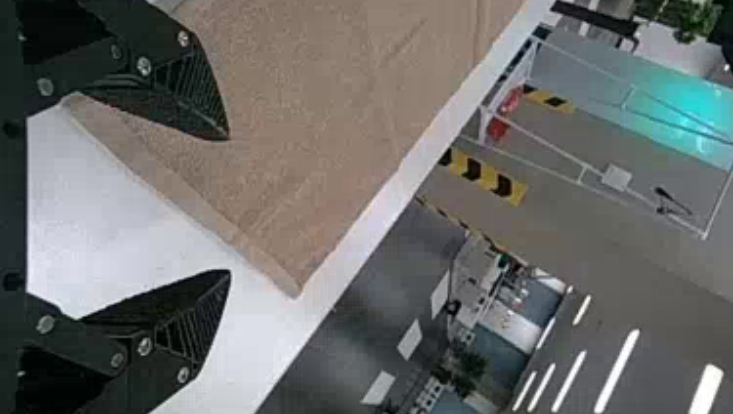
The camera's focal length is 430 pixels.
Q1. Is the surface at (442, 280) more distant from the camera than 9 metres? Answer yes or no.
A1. no

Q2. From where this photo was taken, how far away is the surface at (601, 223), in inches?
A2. 81.7 inches

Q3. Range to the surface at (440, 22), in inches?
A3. 16.9 inches

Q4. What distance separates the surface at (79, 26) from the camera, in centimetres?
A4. 15.3 centimetres

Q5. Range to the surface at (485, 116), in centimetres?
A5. 211.1 centimetres

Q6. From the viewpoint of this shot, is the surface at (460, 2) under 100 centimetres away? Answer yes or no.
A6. yes

